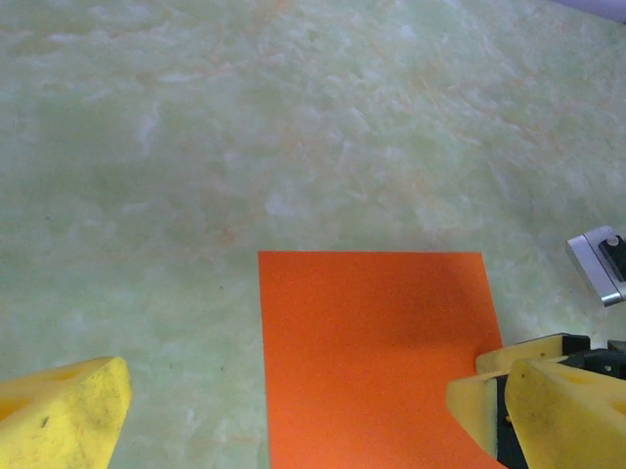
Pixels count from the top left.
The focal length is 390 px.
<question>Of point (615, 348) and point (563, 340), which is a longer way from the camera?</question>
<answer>point (563, 340)</answer>
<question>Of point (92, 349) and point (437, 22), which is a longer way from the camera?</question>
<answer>point (437, 22)</answer>
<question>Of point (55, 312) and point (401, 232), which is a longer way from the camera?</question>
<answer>point (401, 232)</answer>
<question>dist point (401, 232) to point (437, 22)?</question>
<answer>~259 mm</answer>
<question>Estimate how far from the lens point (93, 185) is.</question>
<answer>~229 mm</answer>
